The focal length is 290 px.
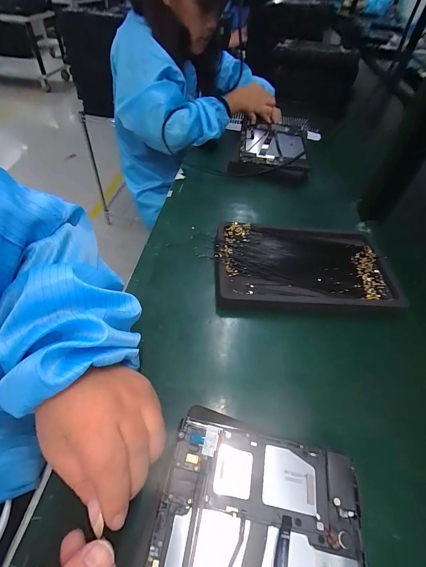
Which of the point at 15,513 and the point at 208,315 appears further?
the point at 208,315

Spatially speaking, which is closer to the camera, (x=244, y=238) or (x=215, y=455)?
(x=215, y=455)

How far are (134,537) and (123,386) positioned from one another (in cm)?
10.6

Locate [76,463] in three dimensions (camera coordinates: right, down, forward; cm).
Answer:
(-8.5, 11.3, 18.0)

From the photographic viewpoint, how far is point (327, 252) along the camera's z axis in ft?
1.436

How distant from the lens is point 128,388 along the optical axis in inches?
8.24

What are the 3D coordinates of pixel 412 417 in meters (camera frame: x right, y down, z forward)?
(0.214, 0.144, 0.310)

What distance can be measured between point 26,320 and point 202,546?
207mm

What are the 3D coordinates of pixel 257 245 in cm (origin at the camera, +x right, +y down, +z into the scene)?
(6.7, -5.7, 43.3)

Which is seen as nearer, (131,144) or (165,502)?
(165,502)

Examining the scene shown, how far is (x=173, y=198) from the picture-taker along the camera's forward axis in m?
0.531

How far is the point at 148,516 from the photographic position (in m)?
0.213

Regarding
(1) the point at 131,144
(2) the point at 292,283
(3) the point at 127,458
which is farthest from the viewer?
(1) the point at 131,144

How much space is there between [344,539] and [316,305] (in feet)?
0.737

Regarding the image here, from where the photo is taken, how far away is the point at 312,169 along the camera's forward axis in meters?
0.595

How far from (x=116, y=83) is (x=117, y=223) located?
3.099ft

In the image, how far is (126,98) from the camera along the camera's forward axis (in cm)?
68.0

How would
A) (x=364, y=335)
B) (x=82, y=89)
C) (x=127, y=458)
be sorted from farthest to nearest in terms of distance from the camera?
(x=82, y=89)
(x=364, y=335)
(x=127, y=458)

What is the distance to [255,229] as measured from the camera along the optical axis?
1.471ft

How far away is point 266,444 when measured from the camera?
248 millimetres

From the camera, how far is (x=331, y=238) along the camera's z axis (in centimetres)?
46.1

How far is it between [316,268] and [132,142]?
2.157 feet
